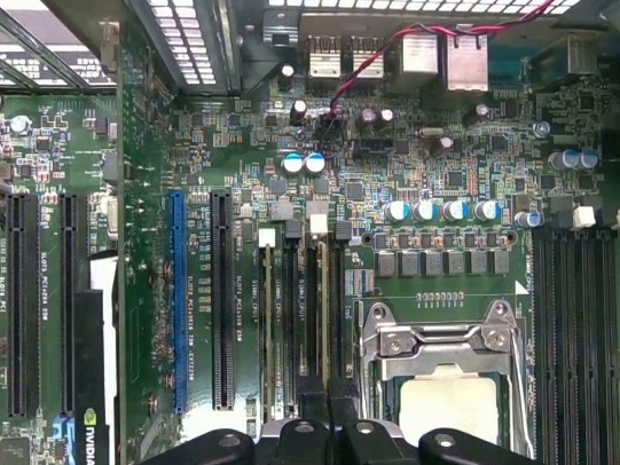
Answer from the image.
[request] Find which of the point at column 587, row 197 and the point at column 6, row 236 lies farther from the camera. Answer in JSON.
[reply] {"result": "point at column 587, row 197"}
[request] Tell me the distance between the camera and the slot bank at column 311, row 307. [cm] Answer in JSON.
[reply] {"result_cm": 19.6}
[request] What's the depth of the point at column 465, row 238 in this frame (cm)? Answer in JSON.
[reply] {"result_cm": 20.5}
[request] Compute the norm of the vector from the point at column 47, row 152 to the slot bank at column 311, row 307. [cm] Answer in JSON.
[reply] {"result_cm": 13.0}
